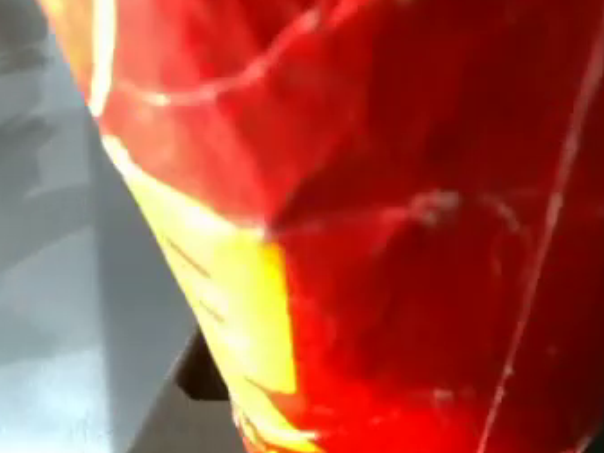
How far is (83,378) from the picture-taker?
0.628 feet

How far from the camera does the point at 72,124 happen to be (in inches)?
10.64

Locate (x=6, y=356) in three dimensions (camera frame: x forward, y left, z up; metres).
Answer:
(0.201, 0.098, -0.043)

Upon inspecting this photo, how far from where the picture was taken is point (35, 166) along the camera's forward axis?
0.257m

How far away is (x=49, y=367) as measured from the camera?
196mm

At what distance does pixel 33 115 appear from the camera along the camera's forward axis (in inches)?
10.92

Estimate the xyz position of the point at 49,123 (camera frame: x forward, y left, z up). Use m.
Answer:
(0.273, 0.113, 0.047)

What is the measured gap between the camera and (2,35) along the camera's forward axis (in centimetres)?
32.3

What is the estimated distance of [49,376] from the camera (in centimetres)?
19.4

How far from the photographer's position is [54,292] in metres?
0.214

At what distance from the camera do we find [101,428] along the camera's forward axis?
18.0 cm
